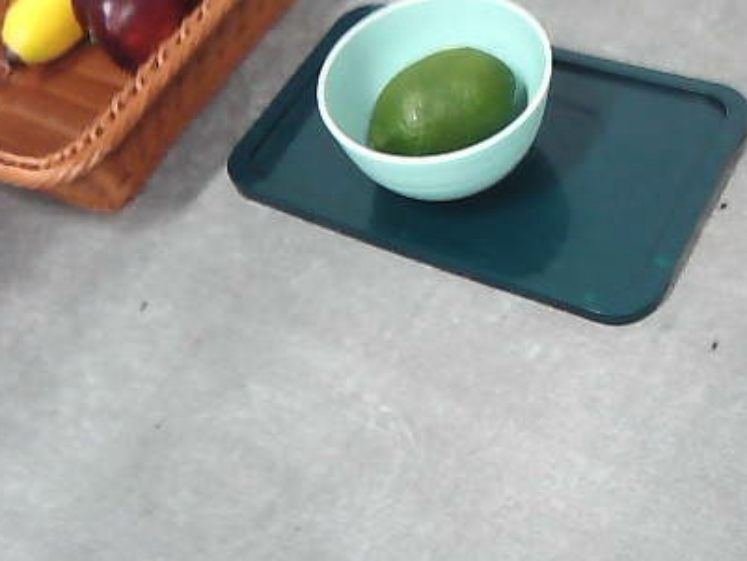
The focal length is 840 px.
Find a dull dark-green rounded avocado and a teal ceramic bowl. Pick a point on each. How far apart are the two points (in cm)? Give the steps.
Dull dark-green rounded avocado: at (448, 103), depth: about 42.6 cm
Teal ceramic bowl: at (414, 28), depth: about 46.1 cm
Gap across the image: about 5.7 cm
Depth gap = 46.1 - 42.6 = 3.5 cm
Distance = sqrt(gap across the image^2 + depth gap^2) = sqrt(5.7^2 + 3.5^2) = 6.7 cm
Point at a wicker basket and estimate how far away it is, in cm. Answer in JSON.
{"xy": [66, 114], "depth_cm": 52.7}
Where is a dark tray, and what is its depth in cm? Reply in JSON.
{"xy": [587, 230], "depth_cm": 44.0}
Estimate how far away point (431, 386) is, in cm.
41.1
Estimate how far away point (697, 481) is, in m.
0.370
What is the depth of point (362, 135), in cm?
44.9
